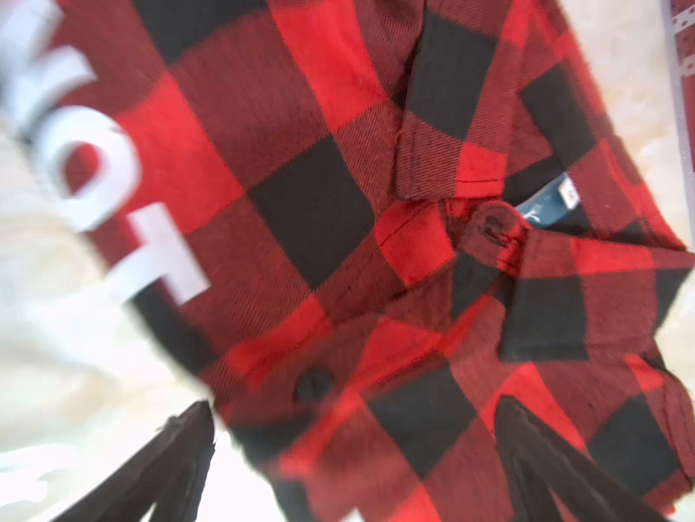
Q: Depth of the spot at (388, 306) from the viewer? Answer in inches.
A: That's 4.7 in.
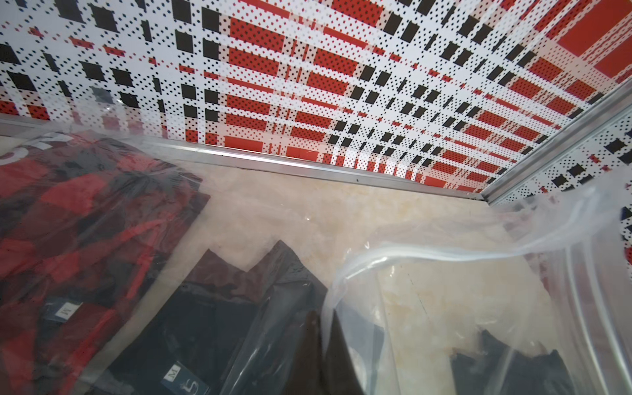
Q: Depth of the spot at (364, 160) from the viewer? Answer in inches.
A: That's 19.9 in.
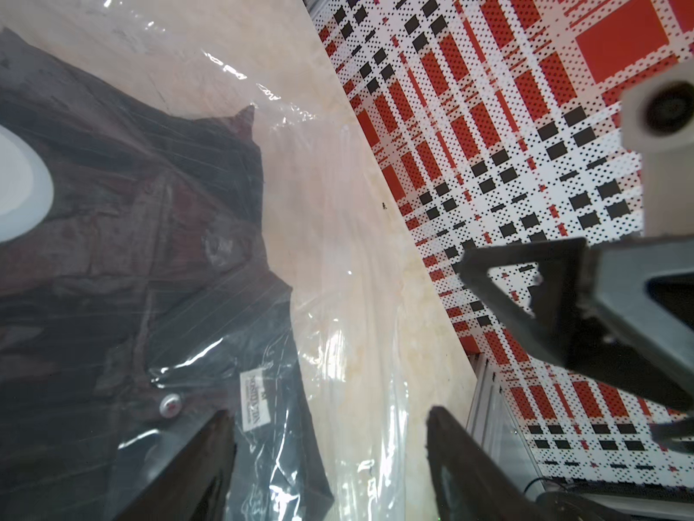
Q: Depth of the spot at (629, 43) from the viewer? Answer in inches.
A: That's 15.4 in.
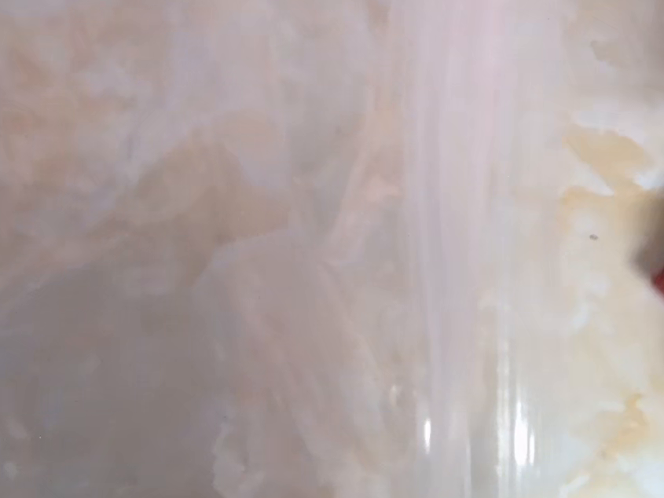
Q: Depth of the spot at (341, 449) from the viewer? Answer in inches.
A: That's 4.9 in.
